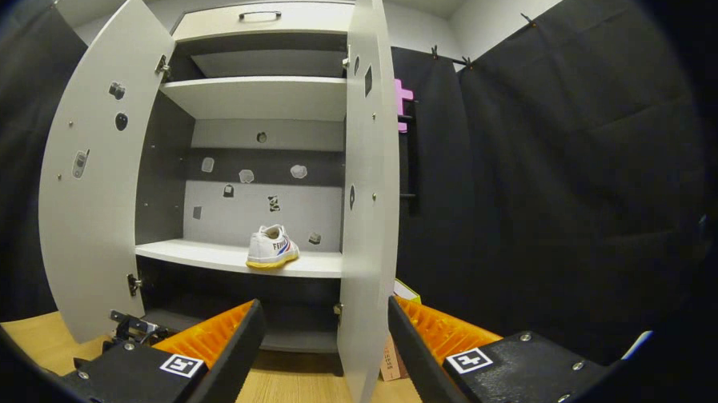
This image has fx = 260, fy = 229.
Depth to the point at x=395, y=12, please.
approx. 1.510 meters

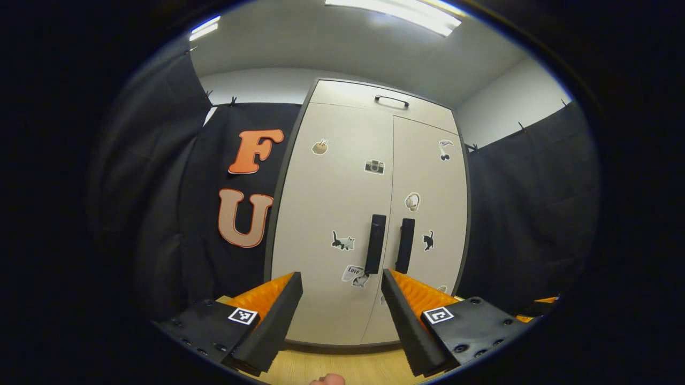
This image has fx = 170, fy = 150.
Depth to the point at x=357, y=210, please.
approx. 0.379 meters

